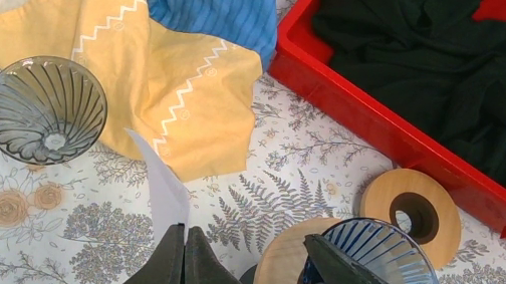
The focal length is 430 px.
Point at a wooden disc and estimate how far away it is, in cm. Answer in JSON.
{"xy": [405, 191], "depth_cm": 49.4}
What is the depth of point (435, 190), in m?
0.502
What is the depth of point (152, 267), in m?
0.105
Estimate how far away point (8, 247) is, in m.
0.426
